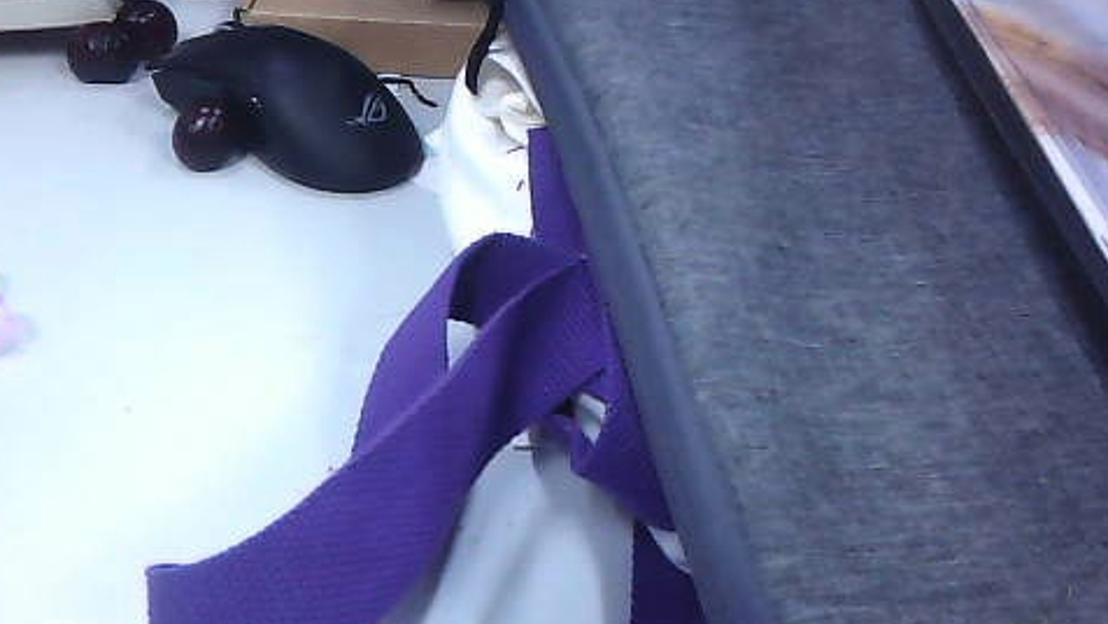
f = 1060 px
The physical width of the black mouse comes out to 5 cm.
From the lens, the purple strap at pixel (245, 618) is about 20 cm away.
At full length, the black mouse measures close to 11 cm.
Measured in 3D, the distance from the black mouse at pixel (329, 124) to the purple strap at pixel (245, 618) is 24 cm.
